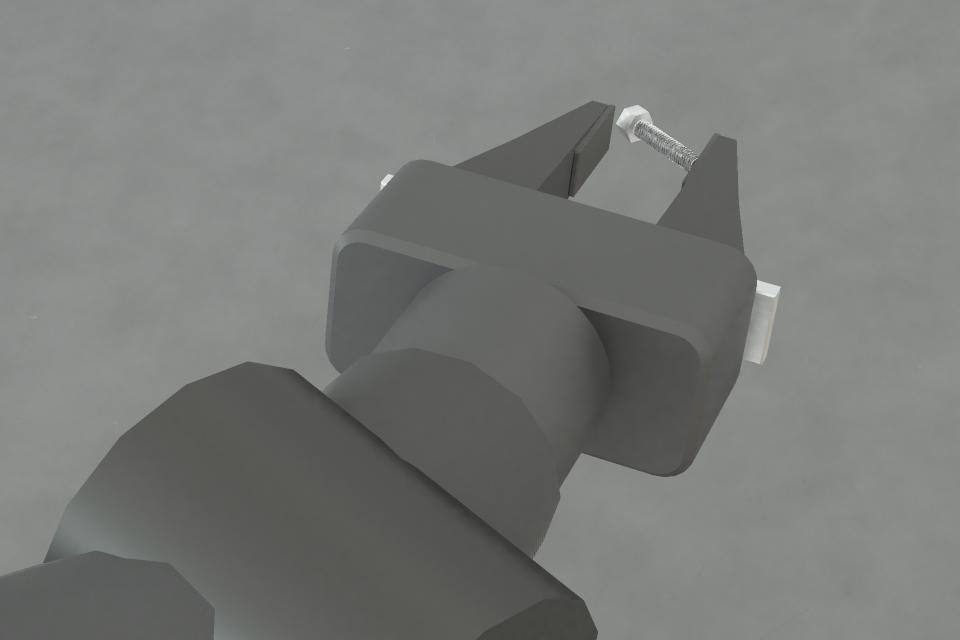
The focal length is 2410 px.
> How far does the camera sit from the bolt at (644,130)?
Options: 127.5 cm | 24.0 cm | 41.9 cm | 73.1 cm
73.1 cm
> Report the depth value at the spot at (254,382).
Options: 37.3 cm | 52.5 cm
52.5 cm
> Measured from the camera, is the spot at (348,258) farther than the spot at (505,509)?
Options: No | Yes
Yes
